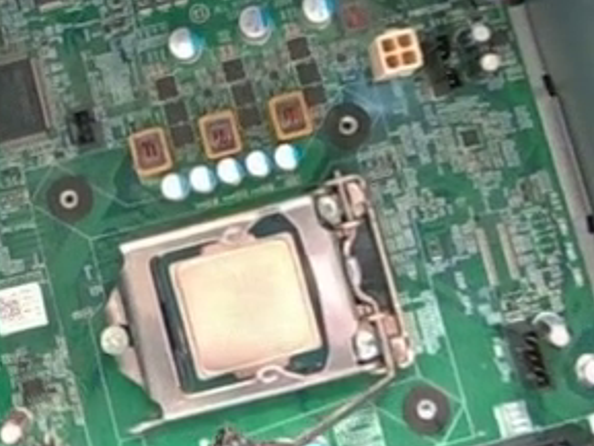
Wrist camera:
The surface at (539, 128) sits 22.3 centimetres from the camera.
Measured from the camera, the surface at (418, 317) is 22.0 centimetres away.
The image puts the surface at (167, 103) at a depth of 21.2 centimetres.
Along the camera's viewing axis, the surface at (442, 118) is 22.0 centimetres out.
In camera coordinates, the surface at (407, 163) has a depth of 21.9 centimetres.
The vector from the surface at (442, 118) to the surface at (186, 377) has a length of 9.5 centimetres.
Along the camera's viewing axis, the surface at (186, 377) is 21.0 centimetres out.
